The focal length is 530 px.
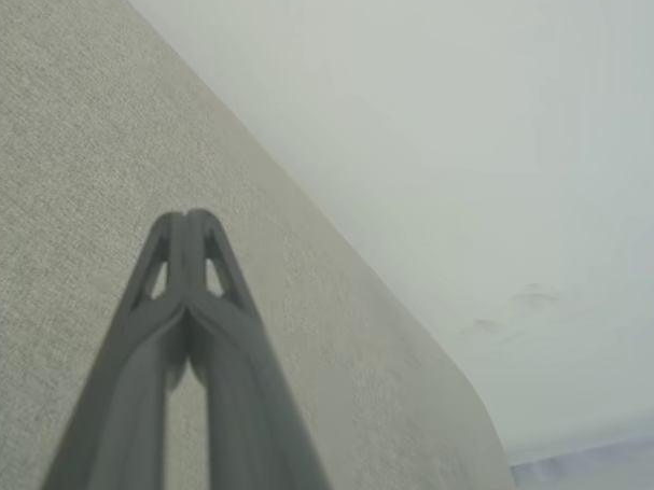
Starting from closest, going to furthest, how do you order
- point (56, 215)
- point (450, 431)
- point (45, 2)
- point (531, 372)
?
1. point (56, 215)
2. point (45, 2)
3. point (450, 431)
4. point (531, 372)

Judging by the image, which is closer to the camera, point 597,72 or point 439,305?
point 597,72

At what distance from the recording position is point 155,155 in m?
0.303

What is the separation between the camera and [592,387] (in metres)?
1.117

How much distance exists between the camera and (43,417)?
17.9 cm

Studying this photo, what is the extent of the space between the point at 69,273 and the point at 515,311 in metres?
0.853

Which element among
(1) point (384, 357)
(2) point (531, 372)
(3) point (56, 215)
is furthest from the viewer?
(2) point (531, 372)

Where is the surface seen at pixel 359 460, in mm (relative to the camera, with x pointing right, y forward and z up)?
(18, 357, -134)

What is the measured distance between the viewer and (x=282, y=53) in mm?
610

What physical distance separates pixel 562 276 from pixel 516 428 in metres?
0.458

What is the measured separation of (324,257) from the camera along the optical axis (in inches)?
18.21

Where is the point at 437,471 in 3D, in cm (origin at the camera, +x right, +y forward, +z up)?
(8.4, 46.2, -17.7)

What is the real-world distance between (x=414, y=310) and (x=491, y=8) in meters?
0.501

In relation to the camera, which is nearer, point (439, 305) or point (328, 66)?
point (328, 66)

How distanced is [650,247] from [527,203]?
0.214 m

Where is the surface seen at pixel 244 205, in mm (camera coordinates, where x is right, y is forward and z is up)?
(-59, 375, 28)

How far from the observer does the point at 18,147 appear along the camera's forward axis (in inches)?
8.30

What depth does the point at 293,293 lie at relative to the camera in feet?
1.242

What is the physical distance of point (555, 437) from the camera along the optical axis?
48.64 inches

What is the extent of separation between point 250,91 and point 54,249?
1.555 feet

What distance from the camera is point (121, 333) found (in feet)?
0.236

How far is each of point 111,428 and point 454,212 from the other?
77.1 cm
